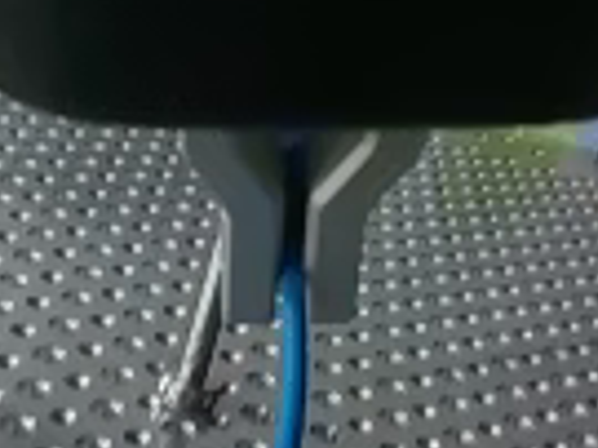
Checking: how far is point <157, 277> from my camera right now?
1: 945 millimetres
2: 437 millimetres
2
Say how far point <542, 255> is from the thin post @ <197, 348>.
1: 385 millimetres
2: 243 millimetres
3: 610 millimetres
2
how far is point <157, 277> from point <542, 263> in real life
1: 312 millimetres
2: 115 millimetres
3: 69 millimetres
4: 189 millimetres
4
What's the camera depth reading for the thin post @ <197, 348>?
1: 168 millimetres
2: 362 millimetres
2
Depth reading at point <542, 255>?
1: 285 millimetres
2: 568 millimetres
2
